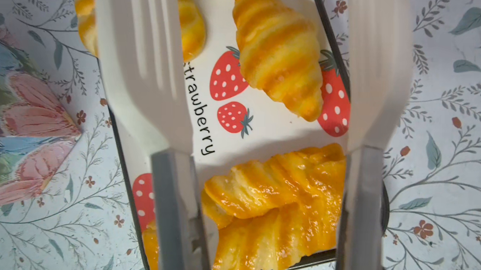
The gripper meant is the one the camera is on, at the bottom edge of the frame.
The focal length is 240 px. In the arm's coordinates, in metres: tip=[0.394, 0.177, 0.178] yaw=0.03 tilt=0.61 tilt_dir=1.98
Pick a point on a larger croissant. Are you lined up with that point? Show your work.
Larger croissant: pixel (302, 175)
Going straight down, the gripper lands at: (307, 192)
Offset right in the image ≈ -0.004 m
Offset up in the image ≈ 0.013 m
Image right, in the arm's axes = (cos(yaw), sin(yaw)) = (cos(0.03), sin(0.03)) = (1.000, 0.030)
Image up, in the arm's axes = (-sin(yaw), cos(yaw)) = (-0.030, 1.000)
Move = offset right · image right + offset up · image up = -0.004 · (1.000, 0.030) + 0.013 · (-0.030, 1.000) = (-0.004, 0.013) m
Goal = tip + move = (0.394, 0.177) + (-0.004, 0.013) = (0.390, 0.190) m
Distance to move = √((-0.004)² + 0.013²) = 0.014 m
Lined up (within 0.02 m)? 0.014 < 0.02, so yes
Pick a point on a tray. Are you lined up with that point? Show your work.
Tray: pixel (275, 132)
Going straight down, the gripper lands at: (307, 192)
Offset right in the image ≈ -0.035 m
Offset up in the image ≈ 0.051 m
Image right, in the arm's axes = (cos(yaw), sin(yaw)) = (cos(0.03), sin(0.03)) = (1.000, 0.030)
Image up, in the arm's axes = (-sin(yaw), cos(yaw)) = (-0.030, 1.000)
Move = offset right · image right + offset up · image up = -0.035 · (1.000, 0.030) + 0.051 · (-0.030, 1.000) = (-0.037, 0.050) m
Goal = tip + move = (0.394, 0.177) + (-0.037, 0.050) = (0.357, 0.227) m
Distance to move = √((-0.037)² + 0.050²) = 0.062 m
Lined up (within 0.02 m)? 0.062 ≥ 0.02, so no
